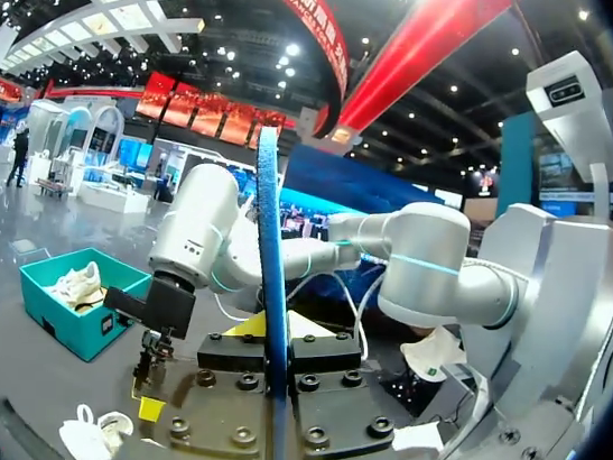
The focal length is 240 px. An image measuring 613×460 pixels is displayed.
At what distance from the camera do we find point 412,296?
0.995 ft

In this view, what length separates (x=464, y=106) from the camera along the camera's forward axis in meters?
4.633

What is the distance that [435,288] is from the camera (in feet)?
0.959

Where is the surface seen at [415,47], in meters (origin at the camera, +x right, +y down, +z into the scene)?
(1.950, -3.101, 2.869)

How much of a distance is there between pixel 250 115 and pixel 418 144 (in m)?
5.714

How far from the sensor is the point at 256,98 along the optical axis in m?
6.514

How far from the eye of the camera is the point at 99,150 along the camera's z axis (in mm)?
3960

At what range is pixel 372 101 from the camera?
501.8cm

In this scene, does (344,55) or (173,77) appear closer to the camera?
(344,55)

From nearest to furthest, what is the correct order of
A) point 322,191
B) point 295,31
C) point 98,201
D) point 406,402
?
point 406,402 → point 322,191 → point 295,31 → point 98,201

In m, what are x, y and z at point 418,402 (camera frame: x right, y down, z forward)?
(0.993, 1.472, 1.472)

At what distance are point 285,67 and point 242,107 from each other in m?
2.162

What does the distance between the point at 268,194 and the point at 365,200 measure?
2.345 meters

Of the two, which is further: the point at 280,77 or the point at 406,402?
the point at 280,77

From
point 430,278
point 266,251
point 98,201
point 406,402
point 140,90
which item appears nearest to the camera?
point 266,251

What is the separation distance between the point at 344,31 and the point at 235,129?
442.1 cm

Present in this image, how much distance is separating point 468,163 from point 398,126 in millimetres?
3076

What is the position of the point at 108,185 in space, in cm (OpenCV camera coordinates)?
(-468.0, -104.2, 410.8)

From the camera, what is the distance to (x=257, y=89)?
6.415 m

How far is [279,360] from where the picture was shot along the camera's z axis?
8.3 cm

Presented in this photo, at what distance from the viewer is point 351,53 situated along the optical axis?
4322 mm

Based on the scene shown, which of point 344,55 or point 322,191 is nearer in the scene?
point 322,191

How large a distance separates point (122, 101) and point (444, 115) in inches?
403.36
